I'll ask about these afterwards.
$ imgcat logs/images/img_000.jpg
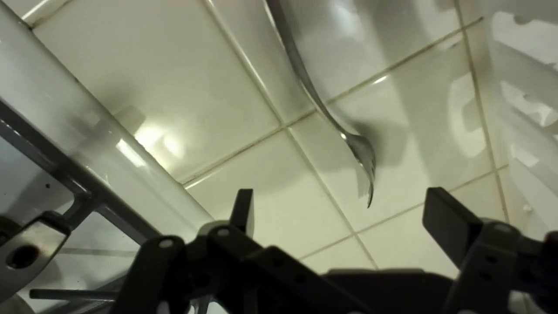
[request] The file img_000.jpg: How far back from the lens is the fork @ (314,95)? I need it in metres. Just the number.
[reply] 0.188
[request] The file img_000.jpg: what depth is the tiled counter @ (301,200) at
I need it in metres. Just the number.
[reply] 0.231
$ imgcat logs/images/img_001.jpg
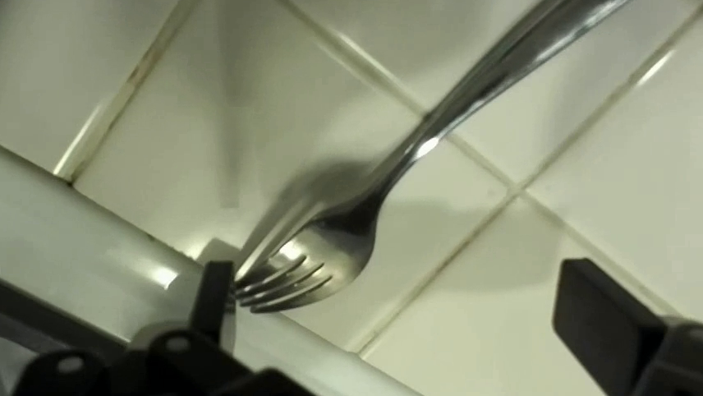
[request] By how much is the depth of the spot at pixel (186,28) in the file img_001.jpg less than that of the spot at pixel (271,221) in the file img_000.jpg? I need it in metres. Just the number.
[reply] 0.082
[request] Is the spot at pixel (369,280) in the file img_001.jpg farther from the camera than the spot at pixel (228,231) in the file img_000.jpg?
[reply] yes
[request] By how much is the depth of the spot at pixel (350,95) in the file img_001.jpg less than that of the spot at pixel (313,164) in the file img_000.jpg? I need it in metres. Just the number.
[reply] 0.041
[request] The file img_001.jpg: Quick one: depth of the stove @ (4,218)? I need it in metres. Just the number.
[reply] 0.173
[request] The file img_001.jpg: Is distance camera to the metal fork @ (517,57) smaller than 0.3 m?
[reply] yes
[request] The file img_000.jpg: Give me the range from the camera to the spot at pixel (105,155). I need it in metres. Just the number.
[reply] 0.199
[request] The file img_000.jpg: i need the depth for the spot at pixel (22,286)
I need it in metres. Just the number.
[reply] 0.156
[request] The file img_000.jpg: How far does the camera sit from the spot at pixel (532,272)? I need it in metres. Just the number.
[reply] 0.113
